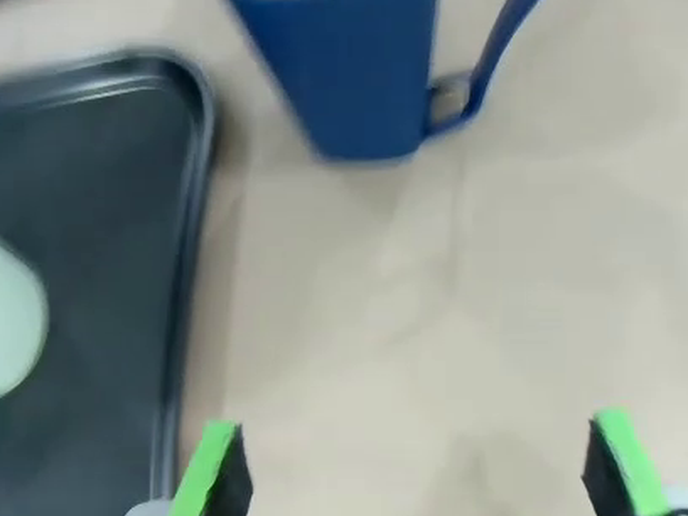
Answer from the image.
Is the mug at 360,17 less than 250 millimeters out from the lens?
yes
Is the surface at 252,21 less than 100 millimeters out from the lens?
no
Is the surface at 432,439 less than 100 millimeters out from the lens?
no
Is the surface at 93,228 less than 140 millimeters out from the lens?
no
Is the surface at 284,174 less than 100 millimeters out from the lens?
no
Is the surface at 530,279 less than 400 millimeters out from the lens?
yes
